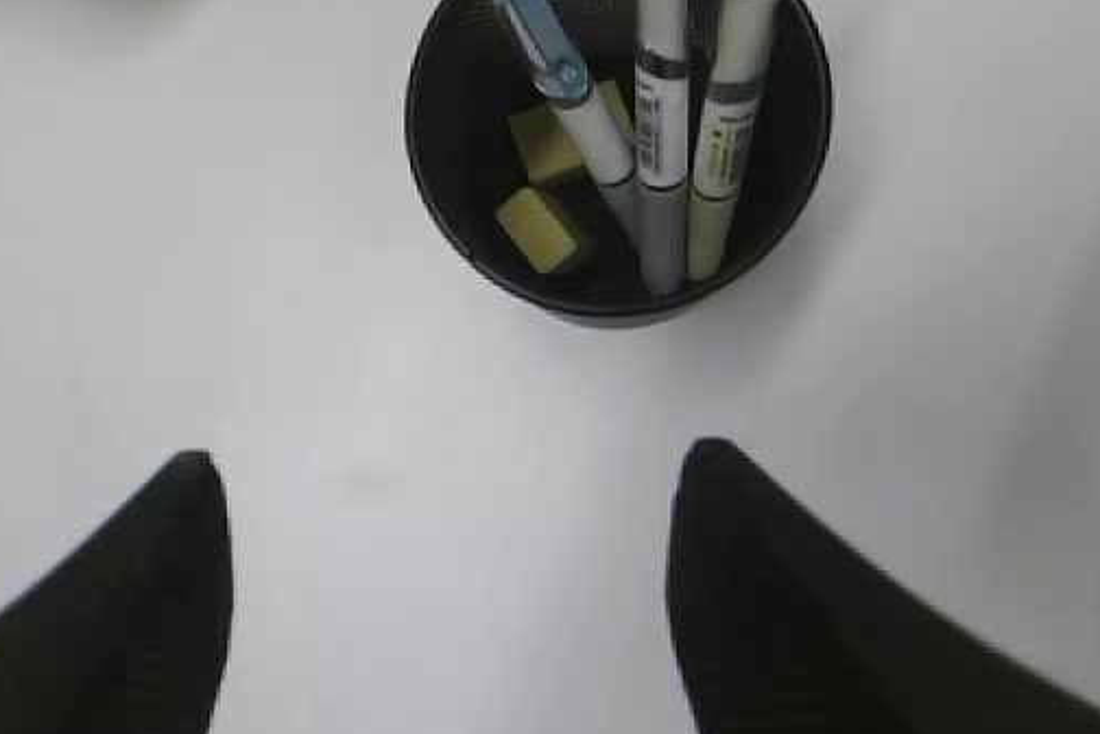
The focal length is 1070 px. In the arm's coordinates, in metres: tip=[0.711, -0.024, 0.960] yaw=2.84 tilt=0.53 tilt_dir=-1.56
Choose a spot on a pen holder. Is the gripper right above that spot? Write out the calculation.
Pen holder: at (470, 81)
Spot straight below the gripper: (556, 438)
Gap right in the picture ≈ -0.015 m
Gap up in the picture ≈ 0.084 m
Picture right, in the arm's axes = (cos(yaw), sin(yaw)) = (cos(2.84), sin(2.84)) = (-0.955, 0.297)
Picture up, in the arm's axes = (-sin(yaw), cos(yaw)) = (-0.297, -0.955)
Move = gap right × picture right + gap up × picture up = -0.015 × (-0.955, 0.297) + 0.084 × (-0.297, -0.955) = (-0.011, -0.085) m
Goal = tip + move = (0.711, -0.024) + (-0.011, -0.085) = (0.700, -0.109) m
Distance to move = √((-0.011)² + (-0.085)²) = 0.086 m
Lined up (within 0.02 m)? 0.086 ≥ 0.02, so no
